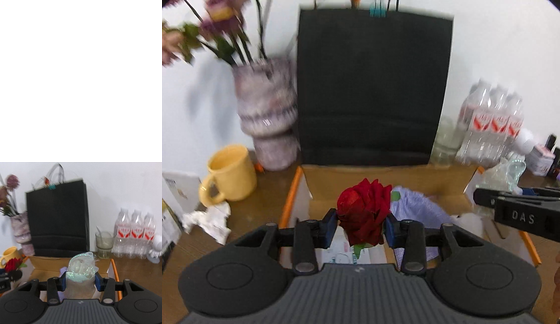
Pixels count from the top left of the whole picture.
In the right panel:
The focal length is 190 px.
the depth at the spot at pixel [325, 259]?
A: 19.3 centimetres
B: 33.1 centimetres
A

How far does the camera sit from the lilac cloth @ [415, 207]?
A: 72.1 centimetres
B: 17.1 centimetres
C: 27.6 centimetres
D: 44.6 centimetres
C

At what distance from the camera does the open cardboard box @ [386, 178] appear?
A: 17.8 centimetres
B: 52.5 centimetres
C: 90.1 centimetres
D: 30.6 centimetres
D

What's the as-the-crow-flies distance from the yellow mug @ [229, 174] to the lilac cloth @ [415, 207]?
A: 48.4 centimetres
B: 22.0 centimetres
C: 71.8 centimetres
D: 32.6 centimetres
D

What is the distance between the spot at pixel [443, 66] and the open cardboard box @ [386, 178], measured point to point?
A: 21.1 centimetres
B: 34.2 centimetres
A

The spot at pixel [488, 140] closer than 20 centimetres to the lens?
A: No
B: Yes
A

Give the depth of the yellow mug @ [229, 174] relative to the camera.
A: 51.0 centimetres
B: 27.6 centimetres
B

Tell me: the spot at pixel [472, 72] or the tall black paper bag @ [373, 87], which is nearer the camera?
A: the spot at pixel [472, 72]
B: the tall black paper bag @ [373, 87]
B

